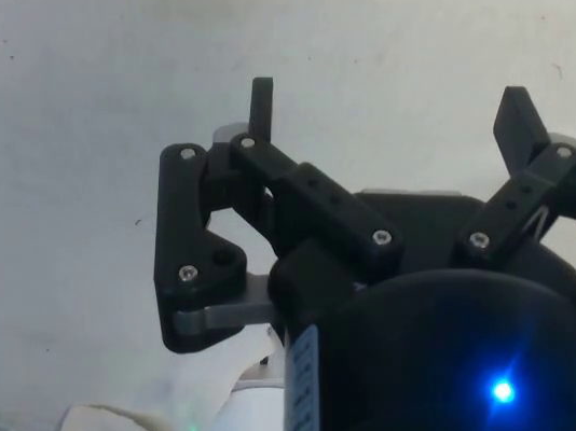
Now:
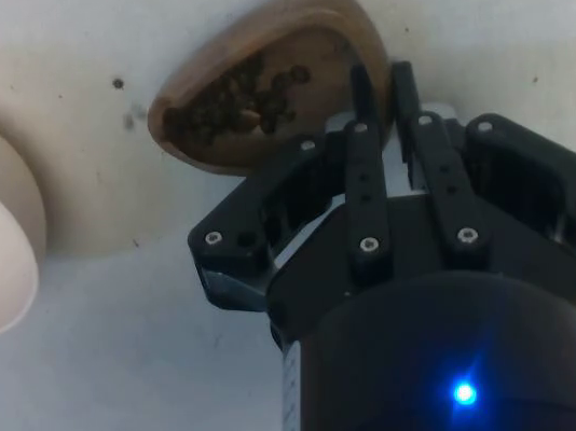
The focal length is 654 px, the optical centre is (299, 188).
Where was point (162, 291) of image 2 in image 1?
[218, 0]
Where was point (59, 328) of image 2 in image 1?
[110, 14]
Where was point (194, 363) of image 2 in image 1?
[207, 83]
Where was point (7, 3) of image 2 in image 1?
out of view
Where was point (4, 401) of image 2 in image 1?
[11, 84]
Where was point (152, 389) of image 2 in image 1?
[158, 102]
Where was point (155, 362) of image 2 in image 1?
[175, 74]
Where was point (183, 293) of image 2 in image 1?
[234, 8]
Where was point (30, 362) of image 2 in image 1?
[62, 45]
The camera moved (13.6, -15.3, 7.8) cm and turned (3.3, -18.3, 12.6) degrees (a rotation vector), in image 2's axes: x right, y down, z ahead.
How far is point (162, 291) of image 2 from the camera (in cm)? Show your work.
Same point in image 1: (218, 0)
Lens distortion: small
Corrected for the turn = (218, 0) rotated by (-3.3, 18.3, -12.6) degrees = (392, 39)
Disparity in y = 39 - 291 = -252 px
Pixels from centre = 39 - 188 = -149 px
Depth = (focal length * move down - pixels from centre * move ahead) / disparity = (654 * (-15.3) - (-149) * 7.8) / (-252) = (-10006.2 - (-1162.2)) / (-252) = -8844 / (-252) = 35.1 cm
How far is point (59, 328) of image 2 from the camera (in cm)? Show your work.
Same point in image 1: (110, 14)
Lens distortion: small
Corrected for the turn = (110, 14) rotated by (-3.3, 18.3, -12.6) degrees = (296, 81)
Disparity in y = 81 - 328 = -247 px
Pixels from centre = 81 - 188 = -107 px
Depth = (focal length * move down - pixels from centre * move ahead) / disparity = (654 * (-15.3) - (-107) * 7.8) / (-247) = (-10006.2 - (-834.6)) / (-247) = -9171.6 / (-247) = 37.1 cm
